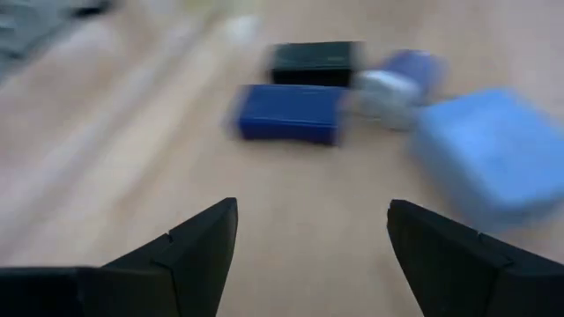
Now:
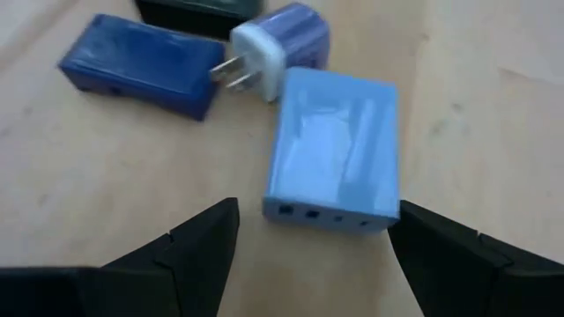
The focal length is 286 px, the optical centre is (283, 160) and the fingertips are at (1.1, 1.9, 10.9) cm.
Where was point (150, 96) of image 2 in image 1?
[299, 132]
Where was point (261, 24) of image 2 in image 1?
[387, 68]
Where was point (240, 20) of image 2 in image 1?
[352, 71]
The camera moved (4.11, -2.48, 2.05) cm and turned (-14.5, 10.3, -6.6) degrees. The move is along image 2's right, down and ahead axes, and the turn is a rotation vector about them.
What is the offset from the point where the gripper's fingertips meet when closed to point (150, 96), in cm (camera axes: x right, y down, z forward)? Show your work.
In image 1: (299, 132)
Lens distortion: small
Corrected for the turn = (299, 132) rotated by (14.5, -10.3, 6.6) degrees = (254, 54)
Disparity in x = 254 − 150 = 104 px
Pixels from centre = 254 − 283 = -29 px
Depth = (focal length × move right − pixels from centre × move ahead) / disparity = (286 × 4.11 − (-29) × 2.05) / 104 = (1175.46 − (-59.45)) / 104 = 1234.91 / 104 = 11.9 cm
Right of the camera = (x − centre x) × depth / focal length = (150 − 283) × 11.9 / 286 = -5.5 cm
Down from the camera = (y − centre y) × depth / focal length = (96 − 160) × 11.9 / 286 = -2.7 cm
From the fingertips = (right, down, depth) − fingertips = (-5.5, -2.7, 11.9) − (1.1, 1.9, 10.9) = (-6.6, -4.6, 1.0) cm
Between the fingers? no
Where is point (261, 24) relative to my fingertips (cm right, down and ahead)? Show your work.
In image 1: (387, 68)
Lens distortion: small
Corrected for the turn = (387, 68) rotated by (14.5, -10.3, 6.6) degrees = (355, -2)
Disparity in x = 355 − 261 = 94 px
Pixels from centre = 355 − 283 = 72 px
Depth = (focal length × move right − pixels from centre × move ahead) / disparity = (286 × 4.11 − 72 × 2.05) / 94 = (1175.46 − 147.6) / 94 = 1027.86 / 94 = 10.9 cm
Right of the camera = (x − centre x) × depth / focal length = (261 − 283) × 10.9 / 286 = -0.8 cm
Down from the camera = (y − centre y) × depth / focal length = (24 − 160) × 10.9 / 286 = -5.2 cm
From the fingertips = (right, down, depth) − fingertips = (-0.8, -5.2, 10.9) − (1.1, 1.9, 10.9) = (-1.9, -7.1, 0.0) cm
Between the fingers? no
